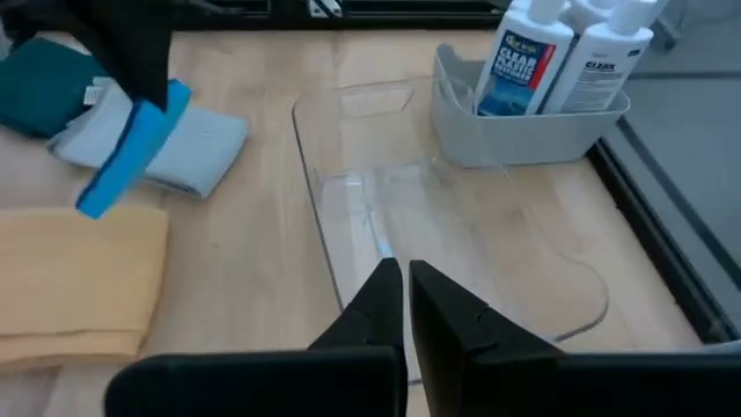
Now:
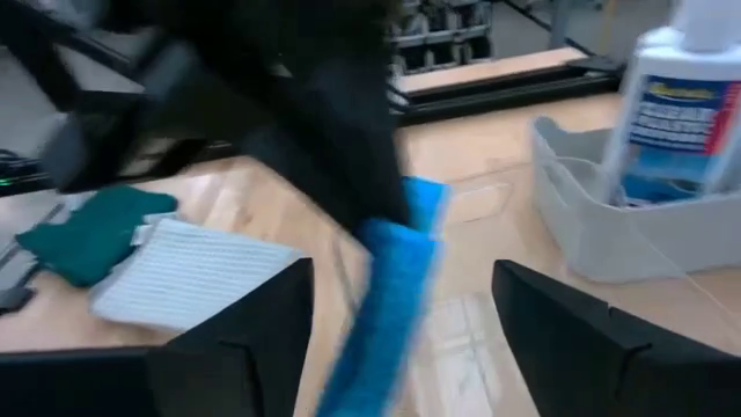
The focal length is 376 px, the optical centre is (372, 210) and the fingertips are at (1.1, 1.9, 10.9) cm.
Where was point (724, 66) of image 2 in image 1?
[547, 34]
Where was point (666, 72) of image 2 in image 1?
[517, 30]
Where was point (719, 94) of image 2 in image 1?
[540, 51]
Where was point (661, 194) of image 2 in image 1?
[504, 111]
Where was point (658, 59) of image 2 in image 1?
[515, 20]
